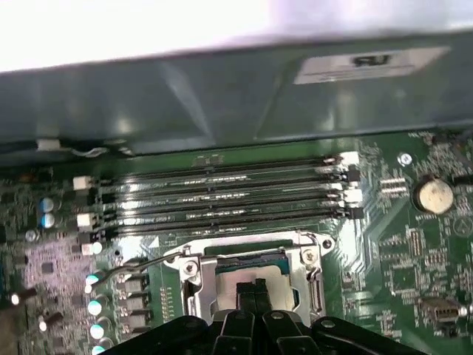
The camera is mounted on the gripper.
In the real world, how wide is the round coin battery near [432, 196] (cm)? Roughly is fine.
2cm

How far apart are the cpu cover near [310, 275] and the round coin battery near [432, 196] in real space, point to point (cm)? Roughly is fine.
9cm

